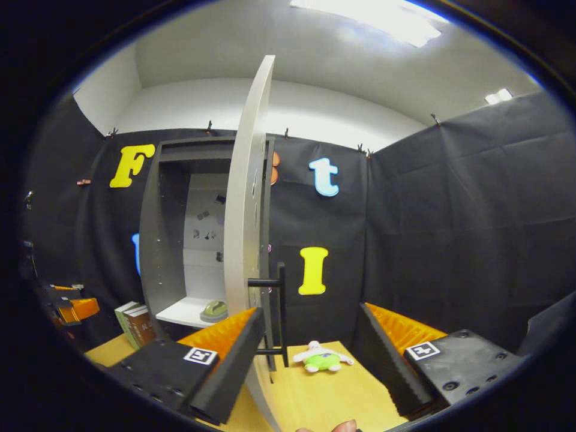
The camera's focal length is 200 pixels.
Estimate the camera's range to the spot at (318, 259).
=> Maybe 108.5 cm.
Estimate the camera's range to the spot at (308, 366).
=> Maybe 52.7 cm.
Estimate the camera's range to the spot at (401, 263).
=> Maybe 87.0 cm.
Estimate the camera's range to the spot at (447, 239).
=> Maybe 63.7 cm.
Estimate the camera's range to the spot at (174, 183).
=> Maybe 59.2 cm.
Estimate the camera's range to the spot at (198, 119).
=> Maybe 103.4 cm.
